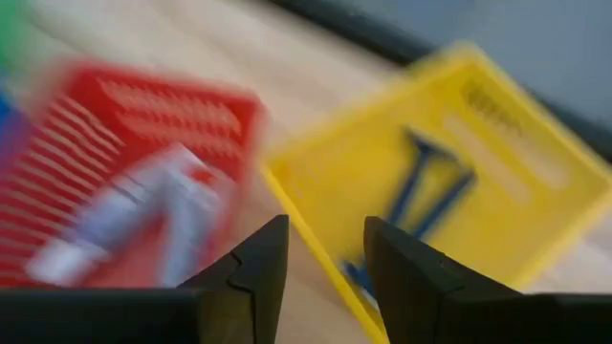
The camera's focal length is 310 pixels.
Aligning the TCP with the blue razor @ (404, 192) requires a shift to the right.
Along the gripper's pointing direction, the blue razor @ (404, 192) lies ahead of the fingertips by 9.2 centimeters.
